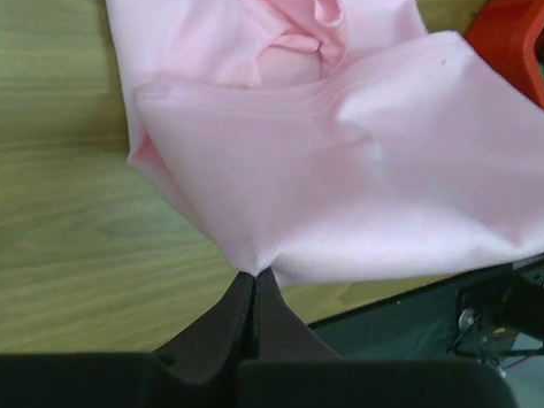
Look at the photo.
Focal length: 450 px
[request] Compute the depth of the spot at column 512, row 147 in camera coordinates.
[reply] 25.2 centimetres
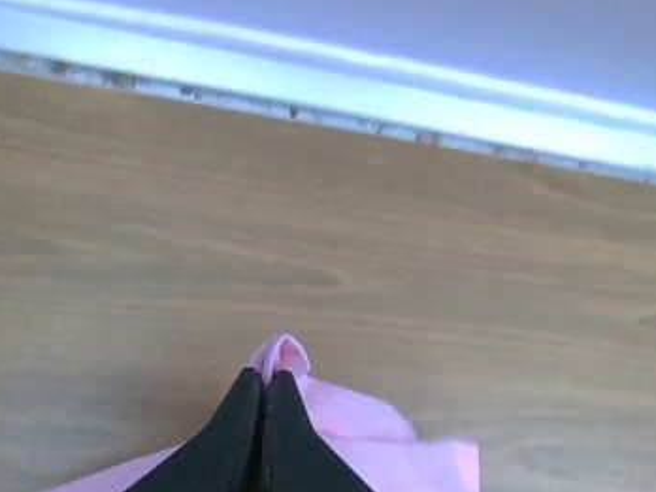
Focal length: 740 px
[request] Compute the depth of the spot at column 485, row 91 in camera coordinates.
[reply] 36.4 centimetres
